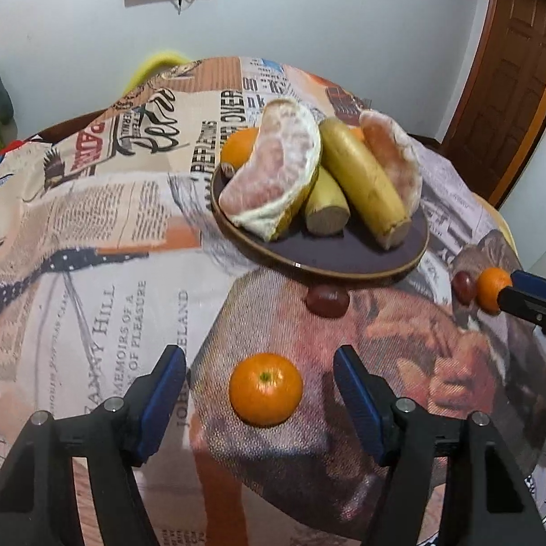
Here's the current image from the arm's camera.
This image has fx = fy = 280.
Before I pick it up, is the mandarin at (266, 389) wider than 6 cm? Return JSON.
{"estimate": false}
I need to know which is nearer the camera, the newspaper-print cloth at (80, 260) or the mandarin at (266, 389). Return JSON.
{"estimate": "mandarin"}
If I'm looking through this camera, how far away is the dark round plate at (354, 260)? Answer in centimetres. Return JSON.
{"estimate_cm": 19.1}
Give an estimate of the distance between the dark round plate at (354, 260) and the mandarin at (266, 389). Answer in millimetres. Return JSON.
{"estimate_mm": 120}
